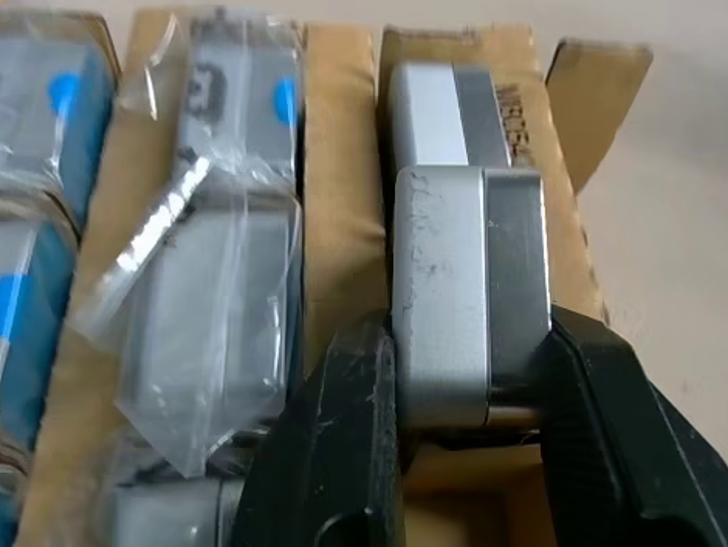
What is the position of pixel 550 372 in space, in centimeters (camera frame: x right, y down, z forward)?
(2.5, 1.3, 8.0)

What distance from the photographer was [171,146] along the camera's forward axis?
0.13 meters

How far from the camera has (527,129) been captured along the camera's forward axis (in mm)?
142

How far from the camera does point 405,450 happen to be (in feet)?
0.32

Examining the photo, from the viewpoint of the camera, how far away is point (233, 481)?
88mm

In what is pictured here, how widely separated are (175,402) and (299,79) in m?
0.08

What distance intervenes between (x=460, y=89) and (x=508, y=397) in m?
0.08

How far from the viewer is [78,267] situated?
4.54 inches

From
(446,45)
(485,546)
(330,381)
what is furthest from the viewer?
(446,45)

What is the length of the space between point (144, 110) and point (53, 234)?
0.04m

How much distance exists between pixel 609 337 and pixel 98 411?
0.261 feet

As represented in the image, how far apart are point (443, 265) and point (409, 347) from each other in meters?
0.01

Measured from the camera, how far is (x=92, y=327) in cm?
10.5

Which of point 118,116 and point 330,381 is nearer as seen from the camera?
point 330,381

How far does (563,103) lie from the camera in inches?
6.08

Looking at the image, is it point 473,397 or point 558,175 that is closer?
point 473,397

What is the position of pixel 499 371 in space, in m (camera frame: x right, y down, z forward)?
(0.018, 0.013, 0.082)

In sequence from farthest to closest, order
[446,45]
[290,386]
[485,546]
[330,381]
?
[446,45], [485,546], [290,386], [330,381]

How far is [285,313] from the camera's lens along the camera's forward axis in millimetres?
102

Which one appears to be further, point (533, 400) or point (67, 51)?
point (67, 51)

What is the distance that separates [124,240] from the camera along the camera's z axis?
0.12 metres

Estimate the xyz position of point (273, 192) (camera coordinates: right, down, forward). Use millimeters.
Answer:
(-17, -15, 119)
